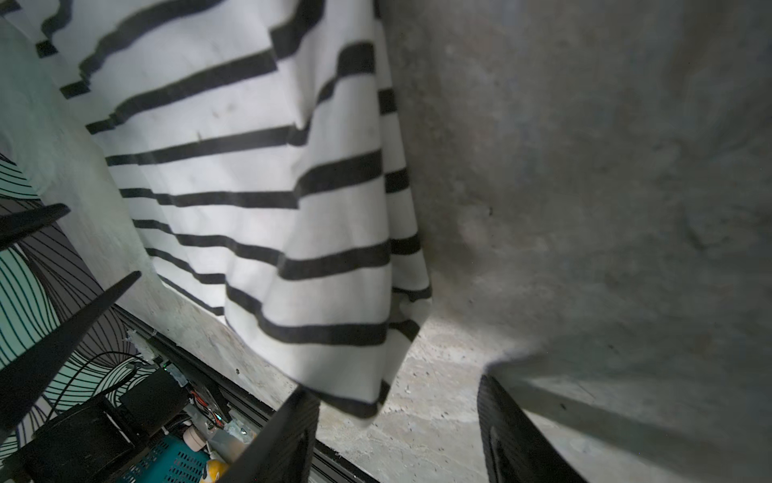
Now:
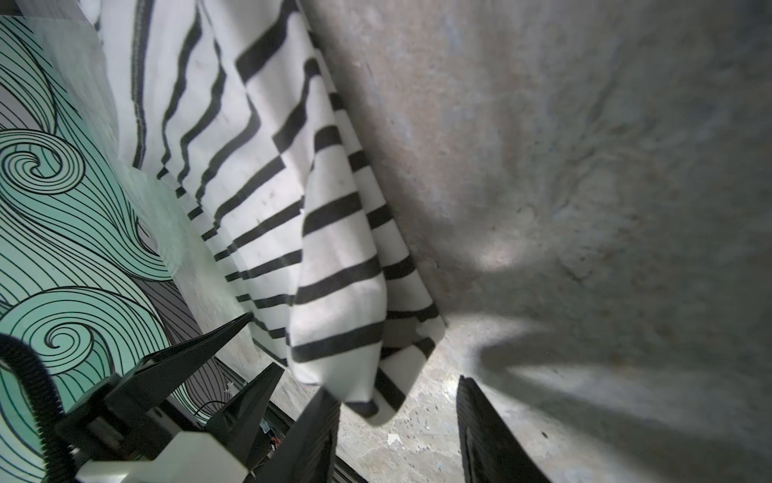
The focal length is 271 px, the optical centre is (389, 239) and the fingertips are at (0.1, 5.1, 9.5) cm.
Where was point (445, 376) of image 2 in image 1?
[452, 342]
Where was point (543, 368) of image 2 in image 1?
[595, 342]
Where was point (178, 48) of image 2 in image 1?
out of view
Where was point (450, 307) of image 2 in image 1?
[491, 266]
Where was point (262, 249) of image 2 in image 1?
[200, 174]
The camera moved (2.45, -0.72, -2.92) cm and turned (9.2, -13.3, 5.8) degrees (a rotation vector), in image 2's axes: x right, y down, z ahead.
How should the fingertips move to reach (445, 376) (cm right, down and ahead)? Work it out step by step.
In image 1: (452, 342)
Lens distortion: small
Corrected for the turn = (452, 342) rotated by (-9.2, 13.3, -5.8) degrees = (547, 397)
Shift in x = 547 - 445 = 102 px
Pixels from centre = 547 - 389 = 158 px
Depth = (focal length * move right - pixels from centre * move ahead) / shift = (271 * 2.45 - 158 * (-2.92)) / 102 = (663.95 - (-461.36)) / 102 = 1125.31 / 102 = 11.0 cm
Right of the camera ~ 2.2 cm
Down from the camera ~ 5.2 cm
From the fingertips = (right, down, depth) - fingertips = (2.2, 5.2, 11.0) - (0.1, 5.1, 9.5) = (2.1, 0.1, 1.5) cm
Would closing now pinch that exact spot? maybe
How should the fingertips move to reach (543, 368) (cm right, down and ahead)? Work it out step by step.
In image 1: (595, 342)
Lens distortion: small
Corrected for the turn = (595, 342) rotated by (-9.2, 13.3, -5.8) degrees = (762, 399)
Shift in x = 762 - 543 = 219 px
Pixels from centre = 762 - 389 = 373 px
Depth = (focal length * move right - pixels from centre * move ahead) / shift = (271 * 2.45 - 373 * (-2.92)) / 219 = (663.95 - (-1089.16)) / 219 = 1753.11 / 219 = 8.0 cm
Right of the camera ~ 4.5 cm
Down from the camera ~ 3.6 cm
From the fingertips = (right, down, depth) - fingertips = (4.5, 3.6, 8.0) - (0.1, 5.1, 9.5) = (4.4, -1.5, -1.5) cm
Would closing now pinch that exact spot? no
